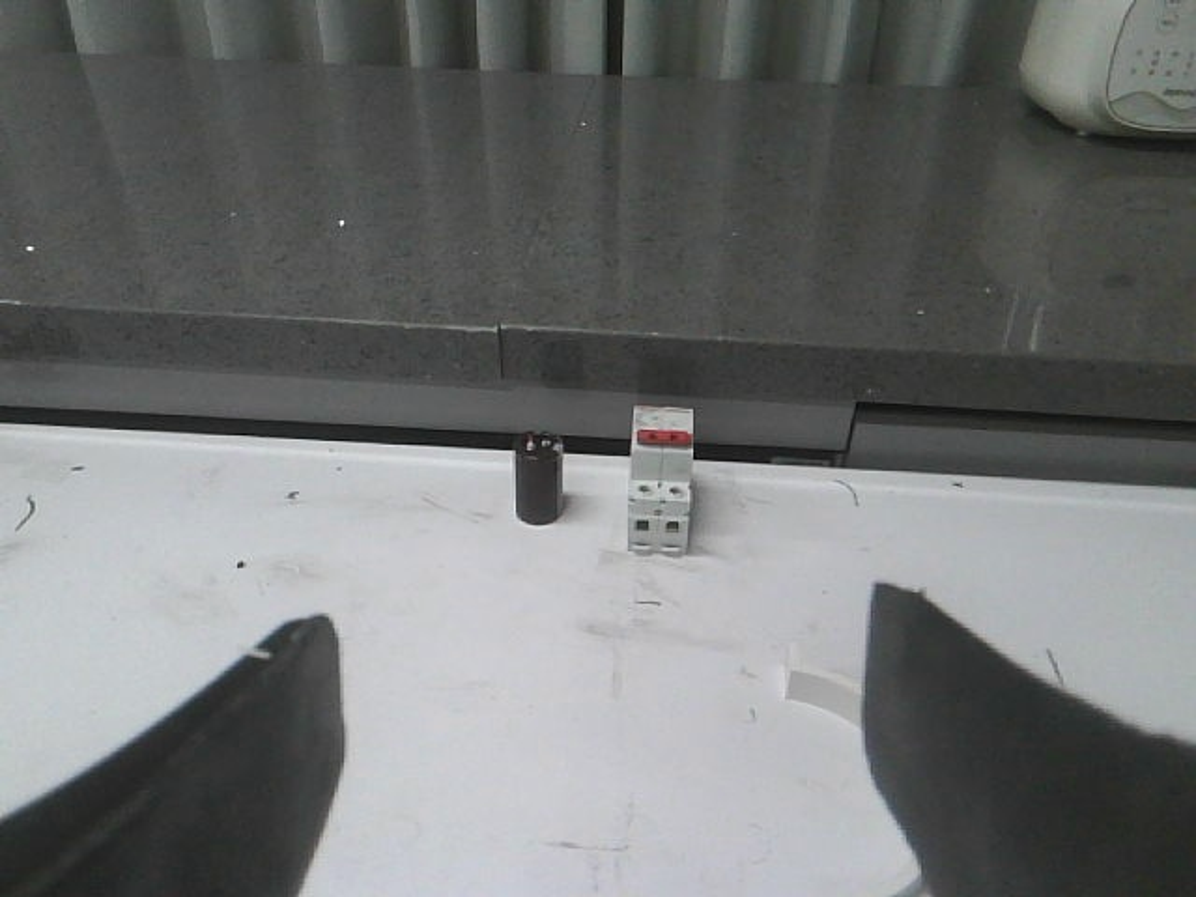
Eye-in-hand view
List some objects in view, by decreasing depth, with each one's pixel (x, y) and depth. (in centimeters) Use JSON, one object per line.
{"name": "black cylinder", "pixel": [537, 455], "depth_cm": 53.1}
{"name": "white circuit breaker", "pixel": [660, 501], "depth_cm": 51.4}
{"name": "white plastic ring", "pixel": [840, 696], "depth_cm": 44.0}

